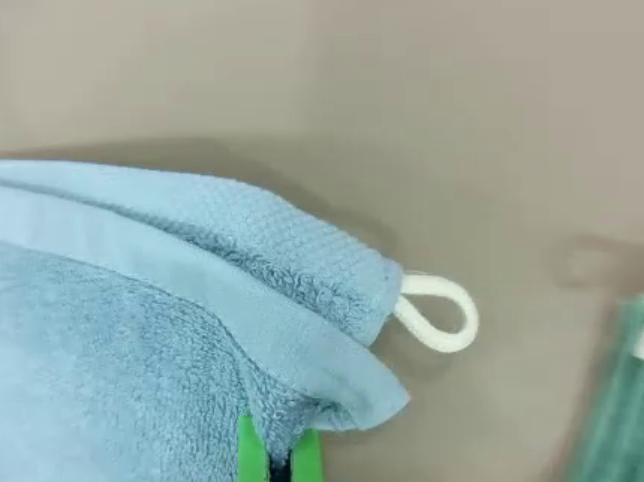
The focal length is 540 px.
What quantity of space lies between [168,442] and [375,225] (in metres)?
0.099

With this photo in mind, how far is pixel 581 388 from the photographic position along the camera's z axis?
0.683ft

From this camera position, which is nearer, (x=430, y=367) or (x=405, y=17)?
(x=405, y=17)

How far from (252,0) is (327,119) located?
0.149 feet

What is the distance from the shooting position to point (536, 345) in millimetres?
200

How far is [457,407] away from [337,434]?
49mm

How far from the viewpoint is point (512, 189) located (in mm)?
184

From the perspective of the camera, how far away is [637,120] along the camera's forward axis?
0.183 metres

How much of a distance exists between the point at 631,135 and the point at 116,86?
0.186 m

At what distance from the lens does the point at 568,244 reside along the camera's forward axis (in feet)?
0.628

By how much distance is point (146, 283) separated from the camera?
154mm

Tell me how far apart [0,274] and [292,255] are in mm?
94

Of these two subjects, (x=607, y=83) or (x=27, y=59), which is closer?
(x=27, y=59)

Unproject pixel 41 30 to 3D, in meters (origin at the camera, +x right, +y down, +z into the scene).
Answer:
(-0.092, -0.072, 0.155)

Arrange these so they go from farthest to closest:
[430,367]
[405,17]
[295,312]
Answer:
[430,367] > [405,17] > [295,312]

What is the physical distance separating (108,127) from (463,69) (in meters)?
0.118

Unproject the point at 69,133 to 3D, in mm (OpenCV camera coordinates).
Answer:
(-83, -37, 164)

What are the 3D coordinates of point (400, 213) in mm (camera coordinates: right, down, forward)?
(27, -9, 182)

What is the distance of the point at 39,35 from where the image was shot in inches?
6.11

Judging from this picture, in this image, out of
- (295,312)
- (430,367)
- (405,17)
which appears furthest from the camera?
(430,367)

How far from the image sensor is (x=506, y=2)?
6.60 inches

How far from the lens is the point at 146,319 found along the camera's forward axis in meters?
0.156

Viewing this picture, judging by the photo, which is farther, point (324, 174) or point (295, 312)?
point (324, 174)
